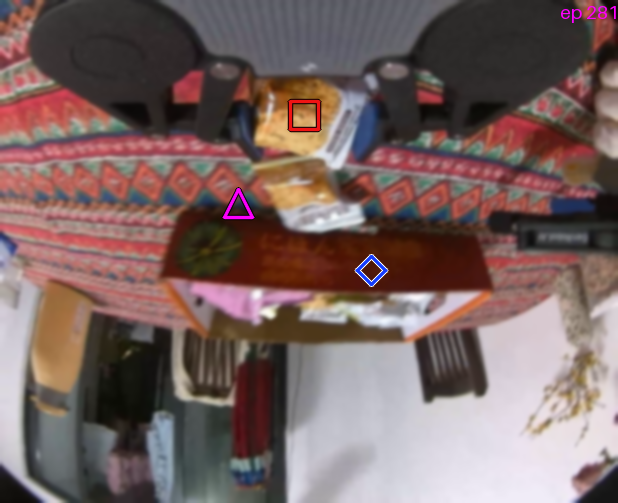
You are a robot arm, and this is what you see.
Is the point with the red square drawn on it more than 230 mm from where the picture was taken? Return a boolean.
False
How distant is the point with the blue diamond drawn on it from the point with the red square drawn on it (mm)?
169 mm
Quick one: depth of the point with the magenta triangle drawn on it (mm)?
245 mm
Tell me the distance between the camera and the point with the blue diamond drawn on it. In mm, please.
243 mm
